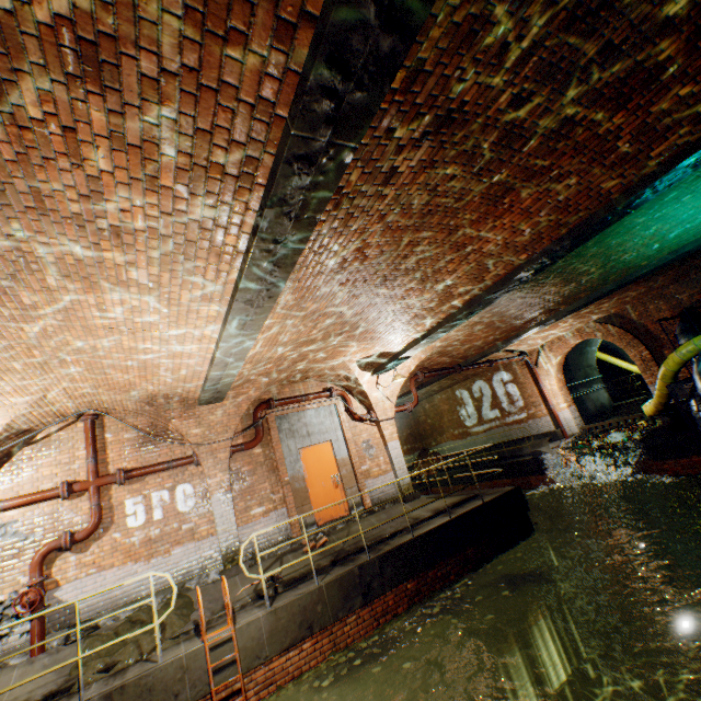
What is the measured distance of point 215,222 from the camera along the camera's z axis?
3.38m

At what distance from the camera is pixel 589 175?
15.3ft

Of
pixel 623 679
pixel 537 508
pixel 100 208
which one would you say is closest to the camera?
pixel 100 208

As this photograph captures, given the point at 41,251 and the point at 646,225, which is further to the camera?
the point at 646,225

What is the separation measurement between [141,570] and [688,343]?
1461 cm

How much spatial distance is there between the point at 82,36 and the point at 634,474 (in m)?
16.2

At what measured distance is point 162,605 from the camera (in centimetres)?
731

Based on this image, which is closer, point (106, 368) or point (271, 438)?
point (106, 368)

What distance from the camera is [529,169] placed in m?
4.41

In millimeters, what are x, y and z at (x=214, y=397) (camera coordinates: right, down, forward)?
(-3122, 1066, 8023)

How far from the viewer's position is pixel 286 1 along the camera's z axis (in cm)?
195

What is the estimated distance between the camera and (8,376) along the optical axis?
539 cm

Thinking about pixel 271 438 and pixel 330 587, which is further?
pixel 271 438

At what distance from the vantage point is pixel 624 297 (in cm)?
1270

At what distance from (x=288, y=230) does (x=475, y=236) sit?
11.1 ft

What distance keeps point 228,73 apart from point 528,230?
4901 millimetres

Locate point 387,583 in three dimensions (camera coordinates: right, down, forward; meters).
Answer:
(0.78, 4.97, 7.48)

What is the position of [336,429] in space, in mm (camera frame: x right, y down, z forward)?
(-422, 2446, 10797)

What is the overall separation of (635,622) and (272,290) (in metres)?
14.8

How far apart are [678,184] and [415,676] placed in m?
10.3

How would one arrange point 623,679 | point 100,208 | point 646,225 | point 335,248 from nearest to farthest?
1. point 100,208
2. point 335,248
3. point 646,225
4. point 623,679

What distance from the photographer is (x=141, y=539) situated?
7.78 metres

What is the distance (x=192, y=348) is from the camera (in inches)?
230
